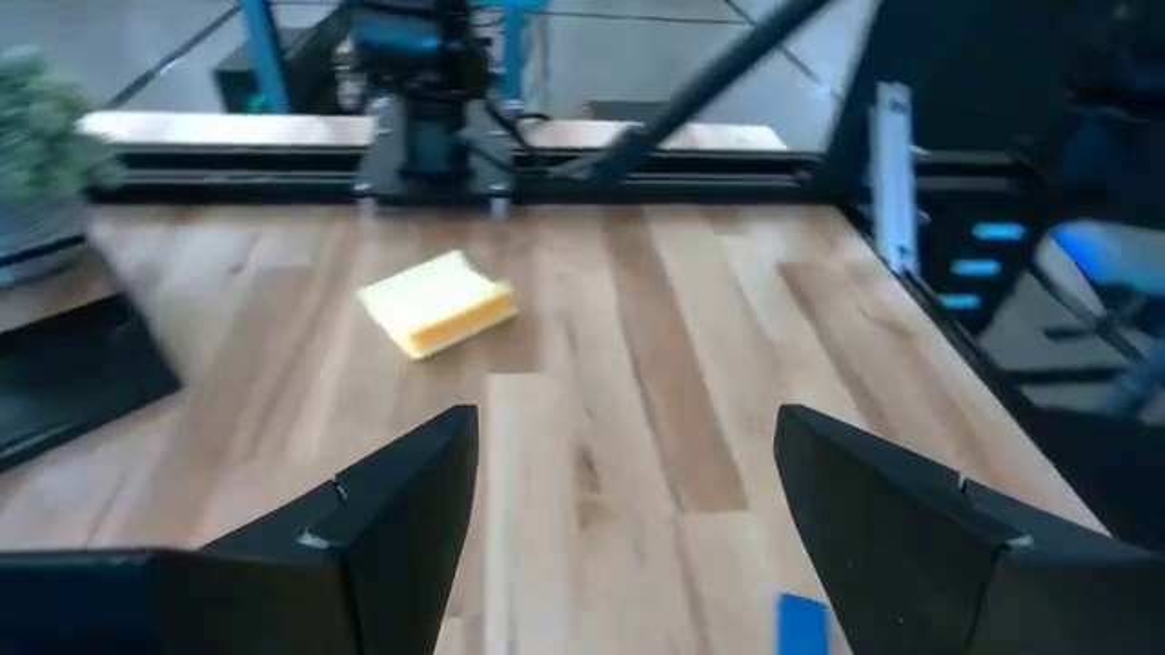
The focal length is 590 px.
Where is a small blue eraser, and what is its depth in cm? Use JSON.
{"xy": [803, 615], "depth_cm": 25.6}
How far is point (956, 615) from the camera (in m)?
0.065
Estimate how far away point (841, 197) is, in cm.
54.6
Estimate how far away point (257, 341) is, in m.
0.372
